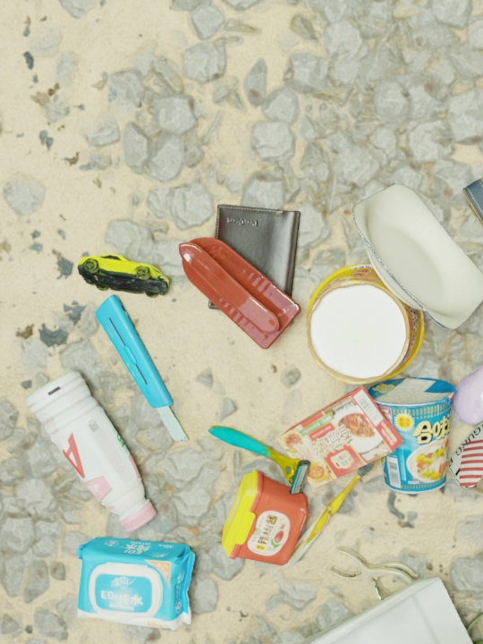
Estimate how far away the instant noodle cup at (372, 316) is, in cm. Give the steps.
Edges: (365, 264), (365, 384)
Physical size parallel to the image plane ≈ 13.1 cm
Size in pixels = 384 − 264 = 120 px
Focal length ≈ 820 px
Distance from the camera = focal length × physical size ÷ size in pixels = 820 × 13.1 ÷ 120 = 89.5 cm
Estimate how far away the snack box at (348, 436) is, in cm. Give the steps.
Edges: (292, 456), (378, 405)
Physical size parallel to the image plane ≈ 11.1 cm
Size in pixels = √((378 − 292)² + (456 − 405)²) = 100 px
Distance from the camera = focal length × physical size ÷ size in pixels = 820 × 11.1 ÷ 100 = 91.0 cm
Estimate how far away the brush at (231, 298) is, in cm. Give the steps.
Edges: (181, 243), (281, 333)
Physical size parallel to the image plane ≈ 14.8 cm
Size in pixels = √((281 − 181)² + (333 − 243)²) = 135 px
Distance from the camera = focal length × physical size ÷ size in pixels = 820 × 14.8 ÷ 135 = 89.9 cm
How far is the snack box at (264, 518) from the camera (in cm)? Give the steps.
Edges: (262, 472), (229, 557)
Physical size parallel to the image plane ≈ 10.5 cm
Size in pixels = √((262 − 229)² + (557 − 472)²) = 91 px
Distance from the camera = focal length × physical size ÷ size in pixels = 820 × 10.5 ÷ 91 = 94.6 cm
